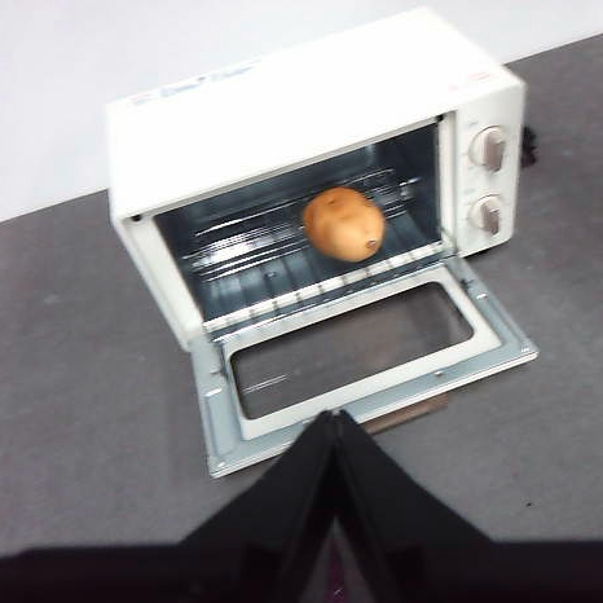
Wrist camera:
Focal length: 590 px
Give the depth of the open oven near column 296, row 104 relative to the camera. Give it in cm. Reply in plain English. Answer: The z-distance from the camera to the open oven near column 296, row 104 is 53.8 centimetres.
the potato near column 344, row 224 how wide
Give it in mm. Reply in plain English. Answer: The potato near column 344, row 224 measures 78 millimetres across.
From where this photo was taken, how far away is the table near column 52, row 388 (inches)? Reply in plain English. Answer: The distance from the camera to the table near column 52, row 388 is 24.9 inches.
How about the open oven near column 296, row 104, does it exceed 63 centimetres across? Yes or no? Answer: No.
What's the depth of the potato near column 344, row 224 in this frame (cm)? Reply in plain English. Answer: The distance from the camera to the potato near column 344, row 224 is 53.6 centimetres.
